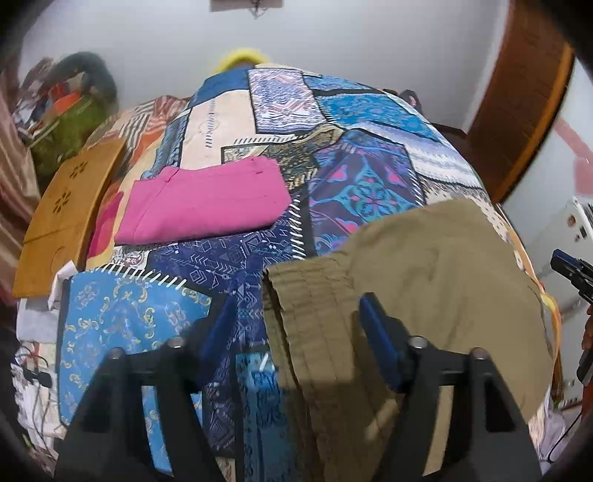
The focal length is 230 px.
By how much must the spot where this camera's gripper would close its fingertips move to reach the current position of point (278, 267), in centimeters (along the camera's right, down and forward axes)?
(-1.2, -1.6, 1.7)

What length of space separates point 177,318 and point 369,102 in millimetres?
633

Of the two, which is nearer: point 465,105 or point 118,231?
point 118,231

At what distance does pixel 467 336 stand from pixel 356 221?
18.7 centimetres

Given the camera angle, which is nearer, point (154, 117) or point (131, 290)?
point (131, 290)

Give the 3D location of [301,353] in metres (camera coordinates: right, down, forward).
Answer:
(0.002, 0.062, 0.113)

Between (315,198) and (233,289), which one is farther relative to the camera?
(315,198)

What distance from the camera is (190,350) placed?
65 millimetres

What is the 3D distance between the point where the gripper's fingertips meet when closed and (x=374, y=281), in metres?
0.067

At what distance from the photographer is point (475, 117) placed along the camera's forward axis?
1.487 meters

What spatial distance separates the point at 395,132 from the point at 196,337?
458 mm

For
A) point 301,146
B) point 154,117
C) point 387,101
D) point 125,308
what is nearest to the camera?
point 125,308

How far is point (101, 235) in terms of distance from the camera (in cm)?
27.1

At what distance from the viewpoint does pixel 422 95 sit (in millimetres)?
1425

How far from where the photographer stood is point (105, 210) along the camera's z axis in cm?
31.3

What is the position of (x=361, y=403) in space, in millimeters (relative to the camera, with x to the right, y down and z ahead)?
(33, 86, 93)

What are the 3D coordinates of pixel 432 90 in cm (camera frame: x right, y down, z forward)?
(114.9, -127.0, 137.8)

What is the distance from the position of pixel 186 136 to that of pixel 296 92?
0.306 meters

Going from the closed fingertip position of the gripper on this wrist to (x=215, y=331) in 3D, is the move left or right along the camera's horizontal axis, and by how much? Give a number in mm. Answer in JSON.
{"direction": "left", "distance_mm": 32}

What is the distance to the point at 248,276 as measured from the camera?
0.220 metres

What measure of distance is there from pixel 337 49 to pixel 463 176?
1308 mm

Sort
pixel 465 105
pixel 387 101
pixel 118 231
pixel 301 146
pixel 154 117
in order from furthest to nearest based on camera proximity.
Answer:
pixel 465 105 → pixel 154 117 → pixel 387 101 → pixel 301 146 → pixel 118 231

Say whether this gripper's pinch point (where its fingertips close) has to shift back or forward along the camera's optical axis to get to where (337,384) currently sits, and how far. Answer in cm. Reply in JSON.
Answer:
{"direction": "back", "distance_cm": 3.1}

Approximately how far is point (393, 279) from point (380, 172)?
21.0 centimetres

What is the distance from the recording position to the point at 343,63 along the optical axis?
1182 mm

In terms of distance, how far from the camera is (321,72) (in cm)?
122.5

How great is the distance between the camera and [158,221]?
25.9cm
